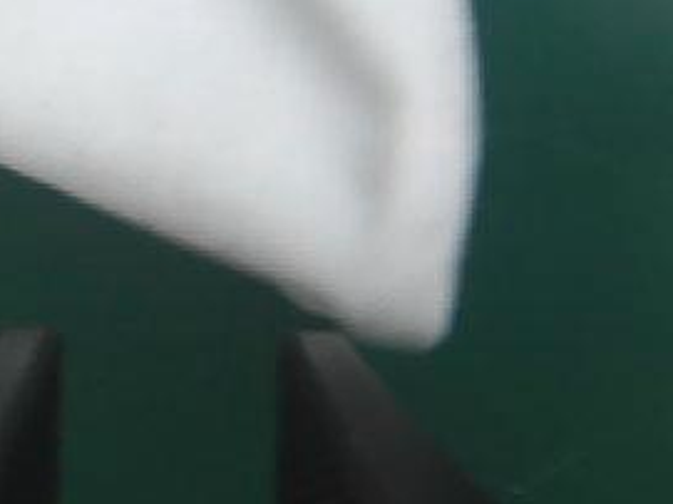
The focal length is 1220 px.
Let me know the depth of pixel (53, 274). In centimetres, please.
The depth of pixel (53, 274) is 20.7 centimeters.

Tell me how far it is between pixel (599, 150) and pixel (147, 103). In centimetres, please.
From pixel (599, 150) to pixel (147, 103) it is 6.7 centimeters.

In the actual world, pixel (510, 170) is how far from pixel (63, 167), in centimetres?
The direct distance between pixel (510, 170) and pixel (63, 167) works out to 6.9 centimeters.

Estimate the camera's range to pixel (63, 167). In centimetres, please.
From the viewpoint of this photo, pixel (63, 167) is 19.2 centimeters away.

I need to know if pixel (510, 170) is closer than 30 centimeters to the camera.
Yes

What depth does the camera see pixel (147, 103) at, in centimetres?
Relative to the camera, pixel (147, 103) sits at a depth of 18.3 centimeters.

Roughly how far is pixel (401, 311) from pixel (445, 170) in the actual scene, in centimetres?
The direct distance between pixel (401, 311) and pixel (445, 170) works out to 2.6 centimeters.

